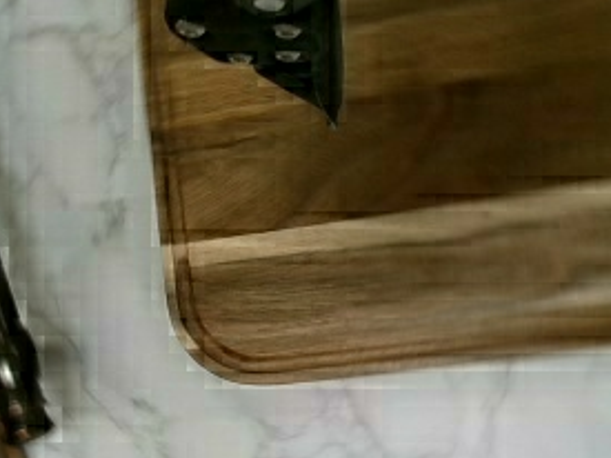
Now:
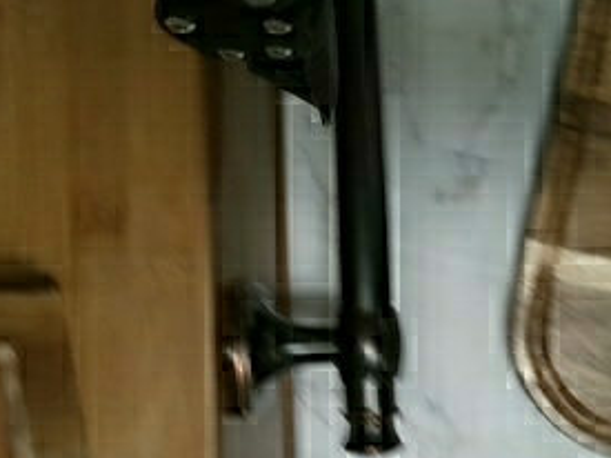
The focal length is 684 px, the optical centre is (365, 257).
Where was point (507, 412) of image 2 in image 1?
[197, 384]
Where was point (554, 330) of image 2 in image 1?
[201, 305]
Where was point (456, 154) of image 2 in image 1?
[98, 203]
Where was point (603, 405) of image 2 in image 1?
[252, 346]
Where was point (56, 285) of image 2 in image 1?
out of view
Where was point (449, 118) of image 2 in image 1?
[85, 179]
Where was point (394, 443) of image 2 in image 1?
[47, 425]
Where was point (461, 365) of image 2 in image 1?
[150, 362]
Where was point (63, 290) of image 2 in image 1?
out of view
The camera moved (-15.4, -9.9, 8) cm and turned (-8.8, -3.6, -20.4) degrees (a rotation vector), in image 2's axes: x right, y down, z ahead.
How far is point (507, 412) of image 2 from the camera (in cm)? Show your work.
Same point in image 1: (197, 384)
Lens distortion: small
With the camera's turn undone = (197, 384) rotated by (8.8, 3.6, 20.4) degrees = (228, 222)
Disparity in x = 228 - 507 = -279 px
Pixels from centre = 228 - 365 = -137 px
Depth = (focal length * move right - pixels from centre * move ahead) / disparity = (684 * (-15.4) - (-137) * 8) / (-279) = (-10533.6 - (-1096)) / (-279) = -9437.6 / (-279) = 33.8 cm
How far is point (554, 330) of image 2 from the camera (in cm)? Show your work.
Same point in image 1: (201, 305)
Lens distortion: small
With the camera's turn undone = (201, 305) rotated by (8.8, 3.6, 20.4) degrees = (256, 150)
Disparity in x = 256 - 554 = -298 px
Pixels from centre = 256 - 365 = -109 px
Depth = (focal length * move right - pixels from centre * move ahead) / disparity = (684 * (-15.4) - (-109) * 8) / (-298) = (-10533.6 - (-872)) / (-298) = -9661.6 / (-298) = 32.4 cm
